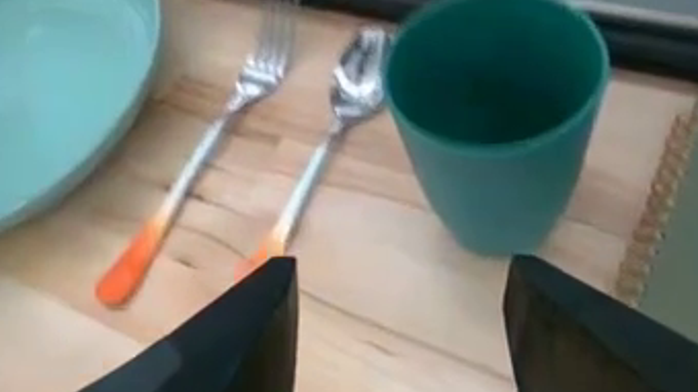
Q: If the left and right halves of the photo were swapped, would the teal cup end up in the right half?
A: No.
Q: Turned upside down, would this picture show the teal cup on the gripper's right?
A: No.
